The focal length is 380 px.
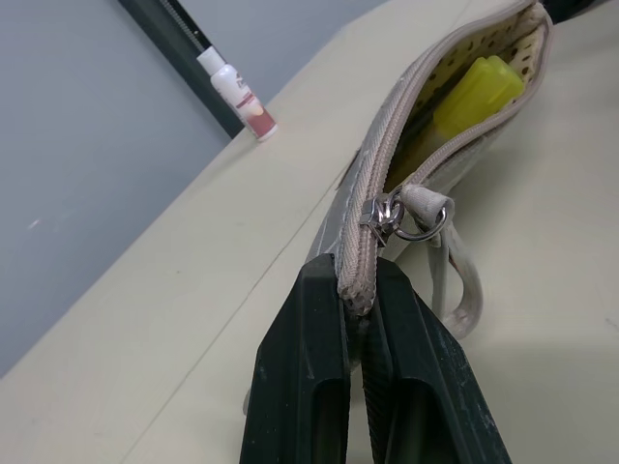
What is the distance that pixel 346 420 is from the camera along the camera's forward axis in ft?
0.206

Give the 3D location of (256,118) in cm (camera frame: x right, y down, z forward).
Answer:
(-7.6, -16.6, 54.7)

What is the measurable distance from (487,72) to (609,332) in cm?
10.4

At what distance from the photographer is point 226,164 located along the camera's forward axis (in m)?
0.592

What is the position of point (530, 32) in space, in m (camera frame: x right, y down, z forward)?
(0.097, -0.089, 0.166)

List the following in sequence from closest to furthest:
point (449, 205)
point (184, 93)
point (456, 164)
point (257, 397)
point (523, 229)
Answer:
point (257, 397) → point (449, 205) → point (456, 164) → point (523, 229) → point (184, 93)

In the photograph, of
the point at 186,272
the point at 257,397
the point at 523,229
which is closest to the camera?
the point at 257,397

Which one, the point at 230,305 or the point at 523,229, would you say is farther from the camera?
the point at 230,305

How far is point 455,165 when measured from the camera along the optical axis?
0.126 meters

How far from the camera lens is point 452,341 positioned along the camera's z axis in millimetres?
67

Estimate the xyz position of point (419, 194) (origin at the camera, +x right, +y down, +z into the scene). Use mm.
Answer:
(25, -9, 86)

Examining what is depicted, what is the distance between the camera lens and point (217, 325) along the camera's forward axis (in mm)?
276

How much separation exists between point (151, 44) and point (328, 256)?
34.52 inches

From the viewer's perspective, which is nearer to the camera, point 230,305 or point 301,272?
point 301,272

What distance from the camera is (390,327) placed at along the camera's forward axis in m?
0.066

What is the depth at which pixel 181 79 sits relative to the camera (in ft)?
2.721

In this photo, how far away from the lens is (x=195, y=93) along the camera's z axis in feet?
2.763

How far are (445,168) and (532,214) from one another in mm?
79

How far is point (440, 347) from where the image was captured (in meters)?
0.065

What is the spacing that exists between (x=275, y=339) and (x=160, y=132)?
0.856 meters

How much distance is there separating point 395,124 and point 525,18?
0.111 metres

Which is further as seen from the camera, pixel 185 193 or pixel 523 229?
pixel 185 193

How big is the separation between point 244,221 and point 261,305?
0.466ft
